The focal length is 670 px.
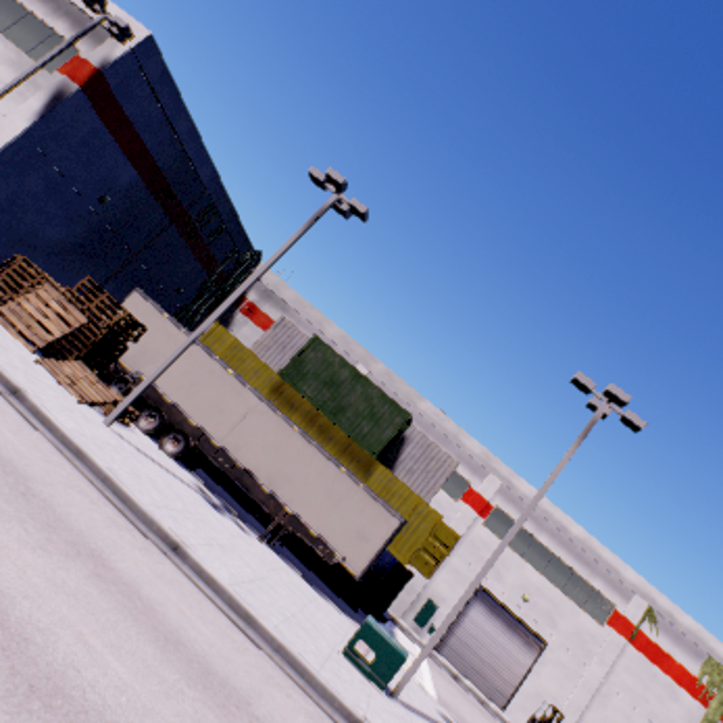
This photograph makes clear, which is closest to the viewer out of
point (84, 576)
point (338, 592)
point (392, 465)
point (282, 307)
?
point (84, 576)

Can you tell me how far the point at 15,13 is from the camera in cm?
2659

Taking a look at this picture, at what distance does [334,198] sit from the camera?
21474 millimetres

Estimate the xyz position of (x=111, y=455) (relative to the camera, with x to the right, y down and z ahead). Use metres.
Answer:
(-5.86, 2.13, 17.03)

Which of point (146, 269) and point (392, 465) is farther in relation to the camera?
point (146, 269)

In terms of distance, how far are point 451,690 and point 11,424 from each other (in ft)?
82.4

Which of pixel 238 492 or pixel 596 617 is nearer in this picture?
pixel 238 492

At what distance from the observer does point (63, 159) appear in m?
27.3

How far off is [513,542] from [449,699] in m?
14.2

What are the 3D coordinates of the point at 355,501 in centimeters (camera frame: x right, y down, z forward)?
(-8, 539, 2736)

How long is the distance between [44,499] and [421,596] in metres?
32.7

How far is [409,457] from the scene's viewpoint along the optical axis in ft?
114

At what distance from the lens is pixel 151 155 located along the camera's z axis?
102 ft

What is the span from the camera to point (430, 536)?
1233 inches

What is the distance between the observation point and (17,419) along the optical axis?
14490 millimetres

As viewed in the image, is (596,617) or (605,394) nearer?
(605,394)

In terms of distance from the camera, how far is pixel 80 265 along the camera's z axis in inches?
1291

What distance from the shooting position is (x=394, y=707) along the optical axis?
17001 millimetres

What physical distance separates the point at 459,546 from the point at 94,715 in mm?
36197

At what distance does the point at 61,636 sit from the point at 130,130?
25.4 metres

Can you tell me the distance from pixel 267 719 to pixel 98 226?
26.4m

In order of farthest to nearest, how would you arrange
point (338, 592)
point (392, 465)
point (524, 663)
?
point (524, 663), point (392, 465), point (338, 592)

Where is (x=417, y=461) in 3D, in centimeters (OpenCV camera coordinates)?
(306, 494, 3455)
